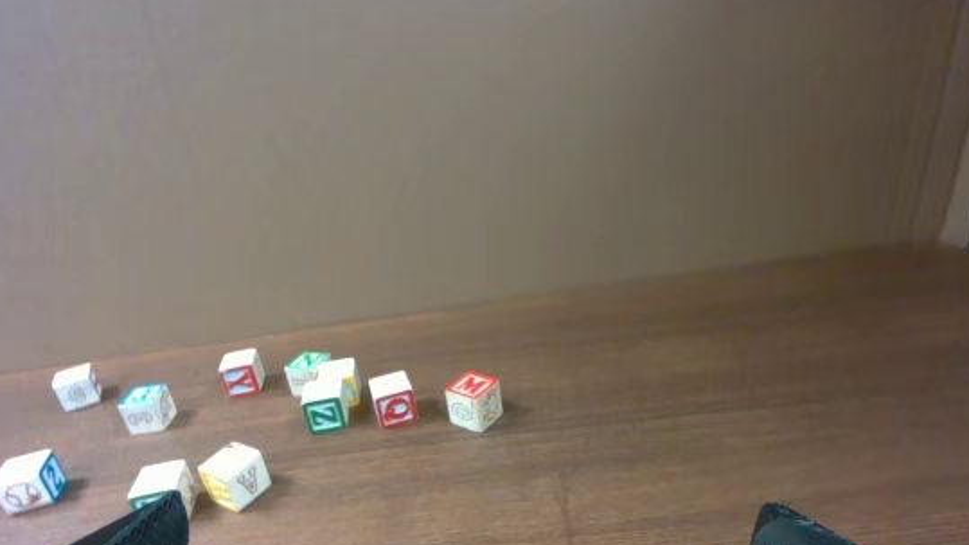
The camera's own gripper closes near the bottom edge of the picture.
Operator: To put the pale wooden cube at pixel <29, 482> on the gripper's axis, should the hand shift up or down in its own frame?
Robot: down
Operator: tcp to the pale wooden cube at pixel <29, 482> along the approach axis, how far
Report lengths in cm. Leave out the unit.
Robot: 24.5
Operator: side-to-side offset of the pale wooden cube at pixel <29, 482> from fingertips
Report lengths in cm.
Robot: left: 30.9
